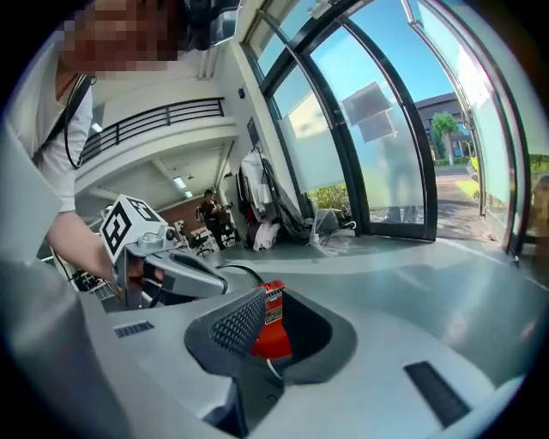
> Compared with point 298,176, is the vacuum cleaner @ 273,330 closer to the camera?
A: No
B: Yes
B
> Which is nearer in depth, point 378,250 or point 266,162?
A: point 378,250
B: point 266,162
A
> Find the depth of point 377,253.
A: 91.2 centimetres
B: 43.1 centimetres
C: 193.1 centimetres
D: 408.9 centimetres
A
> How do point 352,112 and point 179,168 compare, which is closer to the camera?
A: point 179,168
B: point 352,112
B
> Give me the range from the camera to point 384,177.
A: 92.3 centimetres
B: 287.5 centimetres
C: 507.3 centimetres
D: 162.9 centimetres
A
